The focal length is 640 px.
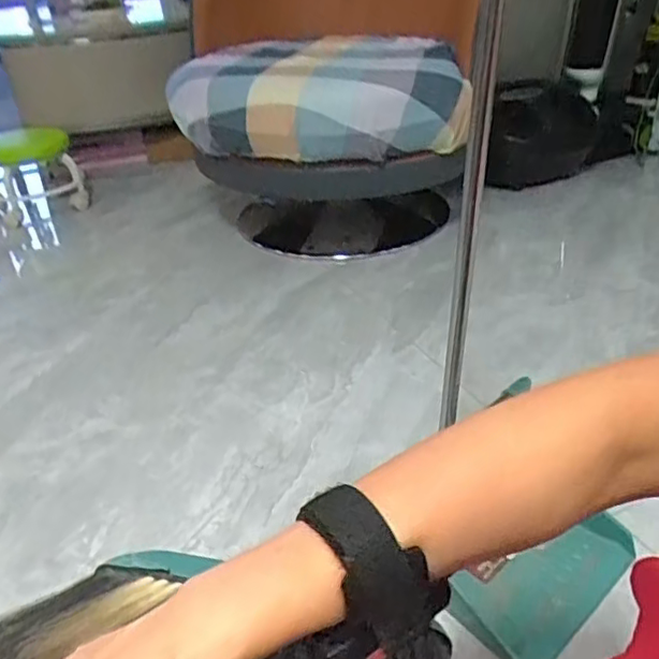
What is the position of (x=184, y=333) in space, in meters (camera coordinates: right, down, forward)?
(-0.297, 0.008, 1.304)

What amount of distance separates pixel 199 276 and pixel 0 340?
1.413 feet

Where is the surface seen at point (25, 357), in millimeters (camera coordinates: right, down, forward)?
(-589, 55, 1233)

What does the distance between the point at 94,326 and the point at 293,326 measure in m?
0.43

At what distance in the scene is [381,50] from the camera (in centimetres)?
149.3

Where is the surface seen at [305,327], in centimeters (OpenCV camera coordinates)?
(-4.7, -0.3, 124.2)

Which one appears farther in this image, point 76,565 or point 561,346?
point 561,346

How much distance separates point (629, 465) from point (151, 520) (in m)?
0.75

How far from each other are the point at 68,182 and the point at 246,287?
0.90 m

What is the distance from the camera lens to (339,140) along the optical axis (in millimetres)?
1292

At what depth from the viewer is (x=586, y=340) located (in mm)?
1218

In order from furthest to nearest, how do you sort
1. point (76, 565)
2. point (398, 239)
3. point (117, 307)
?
point (398, 239) > point (117, 307) > point (76, 565)

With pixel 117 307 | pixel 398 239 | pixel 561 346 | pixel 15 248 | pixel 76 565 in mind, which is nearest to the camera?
pixel 76 565

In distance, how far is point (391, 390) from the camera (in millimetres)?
1078

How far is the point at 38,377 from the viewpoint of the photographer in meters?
1.19

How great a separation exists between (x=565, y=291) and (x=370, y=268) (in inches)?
17.09

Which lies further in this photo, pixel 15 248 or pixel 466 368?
pixel 15 248

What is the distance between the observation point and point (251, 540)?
2.761ft

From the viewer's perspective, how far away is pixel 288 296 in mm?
1403

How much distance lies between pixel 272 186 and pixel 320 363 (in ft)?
1.62

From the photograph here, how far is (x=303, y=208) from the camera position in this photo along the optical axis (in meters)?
1.48

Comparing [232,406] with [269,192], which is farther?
[269,192]

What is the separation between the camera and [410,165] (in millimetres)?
1396
